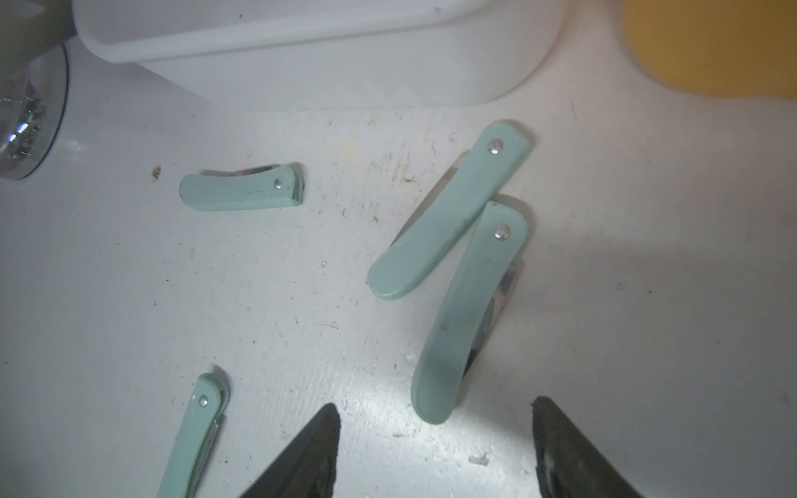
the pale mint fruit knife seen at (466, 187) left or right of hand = right
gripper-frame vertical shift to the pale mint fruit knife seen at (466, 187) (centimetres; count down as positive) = -5.5
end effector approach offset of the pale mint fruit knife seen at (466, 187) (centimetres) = 6.9
